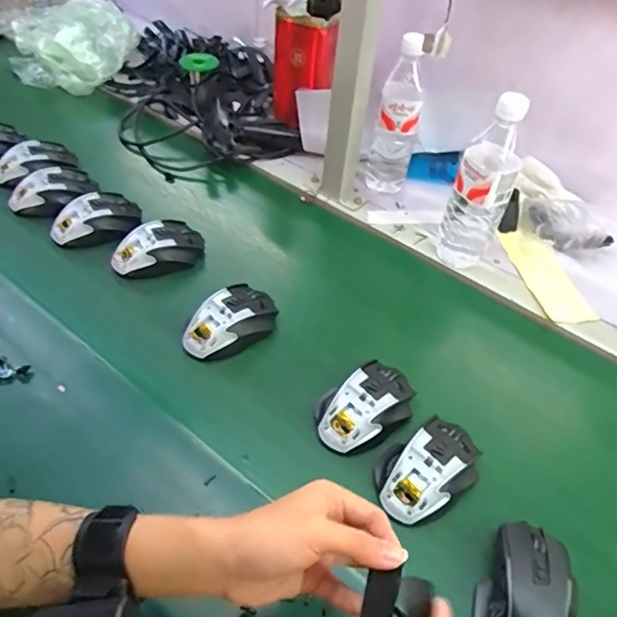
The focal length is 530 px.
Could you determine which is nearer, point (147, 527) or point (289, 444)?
point (147, 527)

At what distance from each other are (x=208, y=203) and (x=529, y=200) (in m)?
0.49

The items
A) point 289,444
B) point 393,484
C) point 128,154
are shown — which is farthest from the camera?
point 128,154

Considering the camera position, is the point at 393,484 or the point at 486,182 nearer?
the point at 393,484

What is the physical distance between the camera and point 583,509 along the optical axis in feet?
2.07

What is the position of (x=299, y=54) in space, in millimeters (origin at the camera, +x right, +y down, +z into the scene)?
(-14, -403, 846)

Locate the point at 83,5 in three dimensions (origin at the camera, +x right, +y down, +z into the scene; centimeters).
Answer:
(-44.1, -59.6, 104.8)

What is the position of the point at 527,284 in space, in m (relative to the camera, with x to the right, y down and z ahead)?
(0.299, -0.033, 0.729)

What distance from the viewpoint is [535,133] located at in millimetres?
858

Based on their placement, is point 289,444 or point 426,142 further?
point 426,142

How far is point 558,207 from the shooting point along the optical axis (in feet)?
2.51

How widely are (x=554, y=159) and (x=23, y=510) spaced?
86.3 cm

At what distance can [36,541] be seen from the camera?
35.3cm

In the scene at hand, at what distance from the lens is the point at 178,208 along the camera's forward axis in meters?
0.79

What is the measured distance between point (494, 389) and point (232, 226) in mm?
437

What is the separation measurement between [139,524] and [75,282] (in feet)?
1.40

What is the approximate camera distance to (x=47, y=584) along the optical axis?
13.78 inches

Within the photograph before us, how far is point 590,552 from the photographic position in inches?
23.99

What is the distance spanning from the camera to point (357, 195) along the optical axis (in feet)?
2.68

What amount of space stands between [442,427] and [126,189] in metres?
0.57

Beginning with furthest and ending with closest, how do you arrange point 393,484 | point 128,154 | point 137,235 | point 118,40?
point 118,40
point 128,154
point 137,235
point 393,484

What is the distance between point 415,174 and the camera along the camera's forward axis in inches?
34.78

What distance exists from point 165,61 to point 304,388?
30.92 inches
